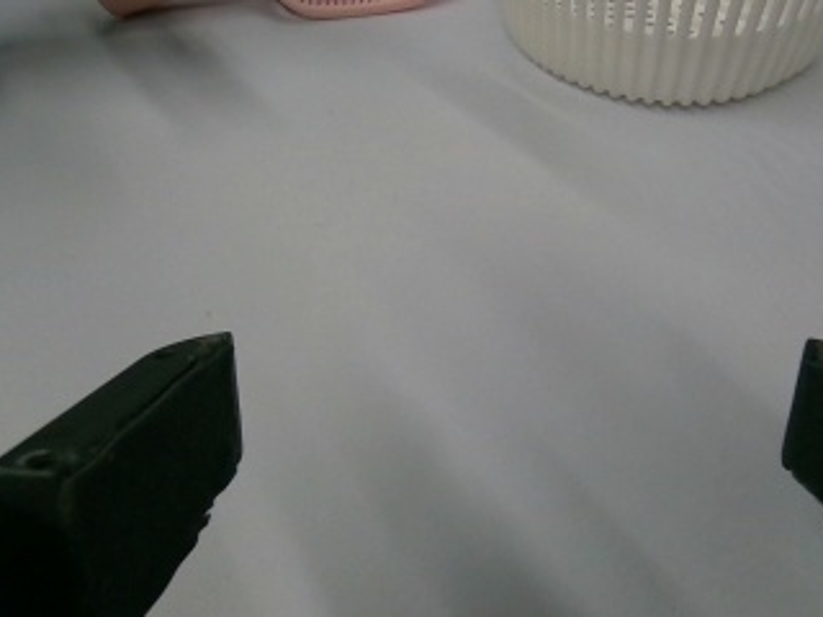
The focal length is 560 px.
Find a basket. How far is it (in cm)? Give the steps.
Position in the image: (667, 39)
Endpoints: (525, 52), (819, 52)
Span in pixels = 819 - 525 = 294 px
Physical span: about 11.7 cm
Depth = focal length * physical span / span in pixels = 560 * 11.7 / 294 = 22.3 cm
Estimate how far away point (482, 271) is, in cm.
18.6
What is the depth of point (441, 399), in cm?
16.0
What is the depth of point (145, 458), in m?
0.064
